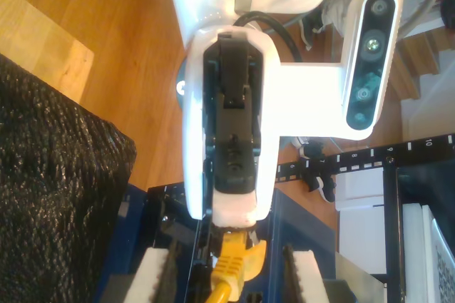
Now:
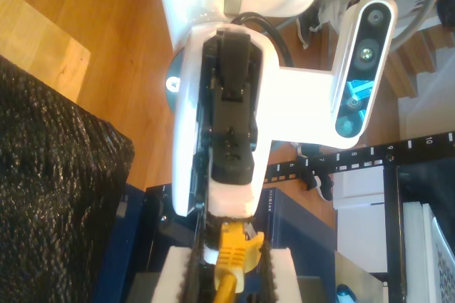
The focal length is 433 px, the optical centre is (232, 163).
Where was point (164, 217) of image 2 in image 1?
[165, 218]
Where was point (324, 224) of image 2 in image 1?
[326, 226]
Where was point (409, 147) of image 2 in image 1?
[409, 149]
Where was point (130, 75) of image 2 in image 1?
[133, 76]
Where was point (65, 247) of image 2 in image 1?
[67, 246]
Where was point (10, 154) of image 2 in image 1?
[13, 154]
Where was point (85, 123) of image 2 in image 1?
[88, 124]
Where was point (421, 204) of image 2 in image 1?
[421, 206]
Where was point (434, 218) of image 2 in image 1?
[434, 220]
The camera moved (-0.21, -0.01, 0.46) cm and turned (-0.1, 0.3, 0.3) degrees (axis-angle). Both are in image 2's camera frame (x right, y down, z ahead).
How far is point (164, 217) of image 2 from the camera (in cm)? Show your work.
Same point in image 1: (165, 218)
Lens distortion: small
Without the rotation = (165, 218) rotated by (0.1, -0.3, -0.3) degrees = (163, 218)
Parallax in x = 163 - 164 = -1 px, too small to triangulate
Estimated depth ~ 74.8 cm
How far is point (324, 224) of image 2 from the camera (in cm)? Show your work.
Same point in image 1: (326, 226)
Lens distortion: small
Without the rotation = (326, 226) rotated by (0.1, -0.3, -0.3) degrees = (324, 225)
Parallax in y = 225 - 224 = 1 px, too small to triangulate
Estimated depth ~ 72.0 cm
